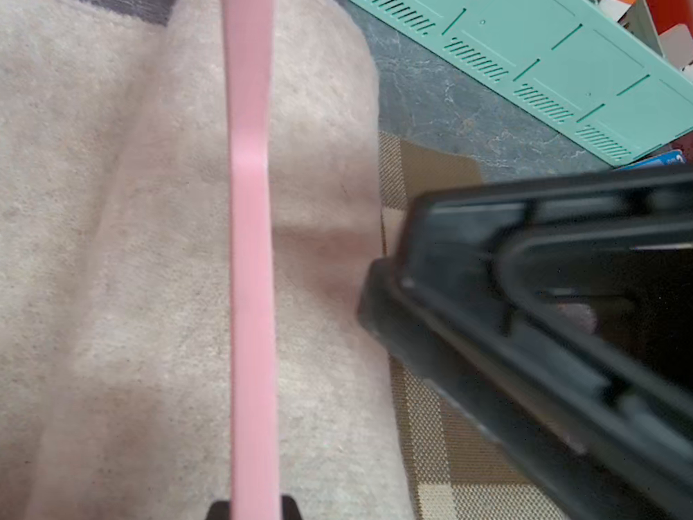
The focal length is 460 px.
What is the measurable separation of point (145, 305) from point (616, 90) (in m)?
0.45

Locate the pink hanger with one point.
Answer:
(252, 274)

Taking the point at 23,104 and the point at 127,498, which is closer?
the point at 127,498

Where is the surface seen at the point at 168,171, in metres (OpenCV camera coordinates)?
(-0.062, -0.029, 0.153)

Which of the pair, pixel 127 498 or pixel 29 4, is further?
pixel 29 4

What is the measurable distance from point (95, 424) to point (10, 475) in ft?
0.13

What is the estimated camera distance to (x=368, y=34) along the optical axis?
374mm

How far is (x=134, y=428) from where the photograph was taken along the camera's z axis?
120mm

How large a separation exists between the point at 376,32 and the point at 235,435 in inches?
14.61

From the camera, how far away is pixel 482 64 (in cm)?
42.7

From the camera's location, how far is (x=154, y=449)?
119 millimetres

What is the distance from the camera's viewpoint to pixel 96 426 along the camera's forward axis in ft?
0.38

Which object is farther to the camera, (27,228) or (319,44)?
(319,44)

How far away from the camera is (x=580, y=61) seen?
16.67 inches

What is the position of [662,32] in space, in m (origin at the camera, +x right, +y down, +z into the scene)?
(0.265, -0.186, 0.465)

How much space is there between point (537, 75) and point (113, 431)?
0.43 metres

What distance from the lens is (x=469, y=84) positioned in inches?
16.96

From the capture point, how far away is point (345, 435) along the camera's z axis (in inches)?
5.90
